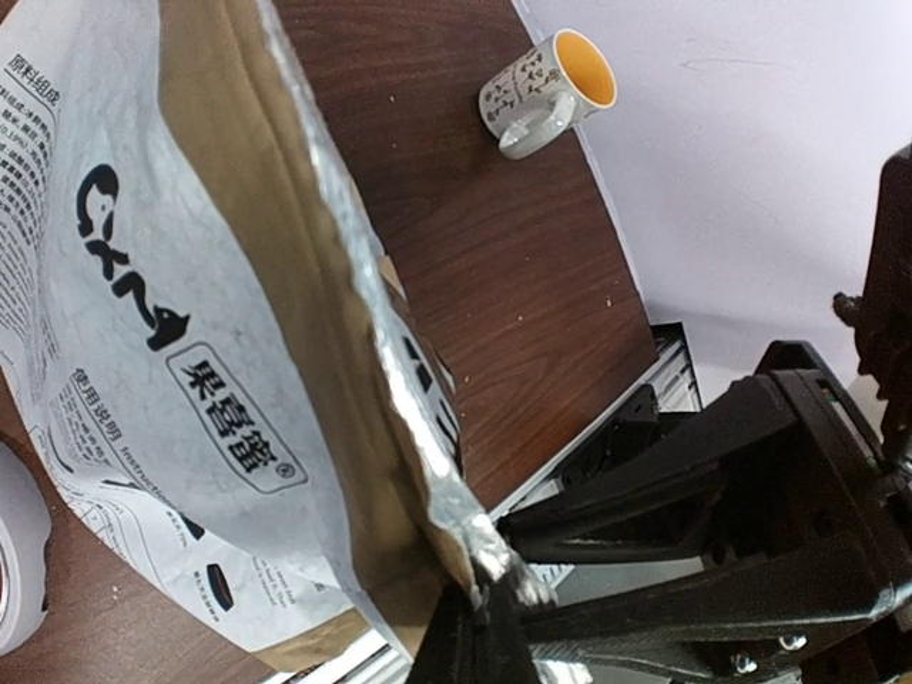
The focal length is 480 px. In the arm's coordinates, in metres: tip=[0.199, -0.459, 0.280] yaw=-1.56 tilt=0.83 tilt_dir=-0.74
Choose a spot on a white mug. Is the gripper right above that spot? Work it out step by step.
White mug: at (562, 81)
Going straight down, the gripper lands at: (247, 475)
Gap right in the picture: about 0.200 m
Gap up in the picture: about 0.330 m
Picture right, in the arm's axes = (cos(yaw), sin(yaw)) = (cos(-1.56), sin(-1.56)) = (0.011, -1.000)
Picture up, in the arm's axes = (-sin(yaw), cos(yaw)) = (1.000, 0.011)
Move = gap right * picture right + gap up * picture up = 0.200 * (0.011, -1.000) + 0.330 * (1.000, 0.011) = (0.332, -0.196) m
Goal = tip + move = (0.199, -0.459) + (0.332, -0.196) = (0.531, -0.655) m
Distance to move = sqrt(0.332^2 + (-0.196)^2) = 0.386 m
Lined up (within 0.02 m)? 0.386 >= 0.02, so no
